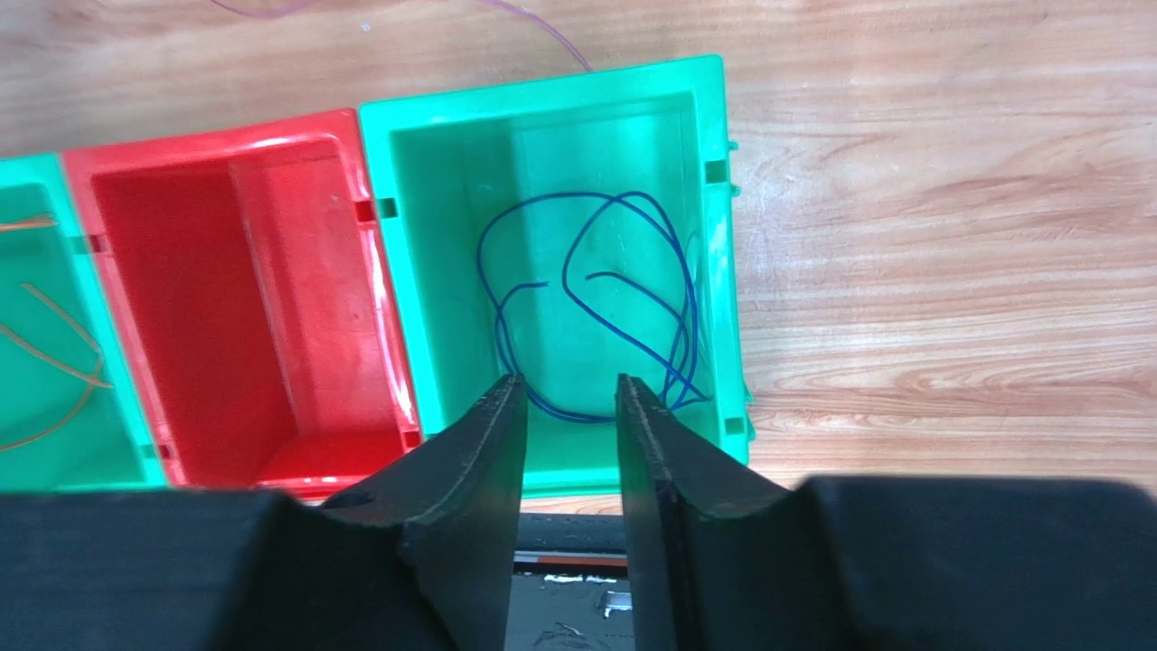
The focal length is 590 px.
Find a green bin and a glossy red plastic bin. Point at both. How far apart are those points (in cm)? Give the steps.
Green bin: pixel (612, 132), depth ≈ 26.0 cm
Glossy red plastic bin: pixel (230, 220), depth ≈ 28.6 cm
Offset across the image ≈ 18.9 cm
Depth offset = 28.6 - 26.0 = 2.6 cm
Total distance = √(offset across the image² + depth offset²) = √(18.9² + 2.6²) = 19.1 cm
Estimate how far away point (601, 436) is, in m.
0.285
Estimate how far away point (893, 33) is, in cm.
23.6
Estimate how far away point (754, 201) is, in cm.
26.1
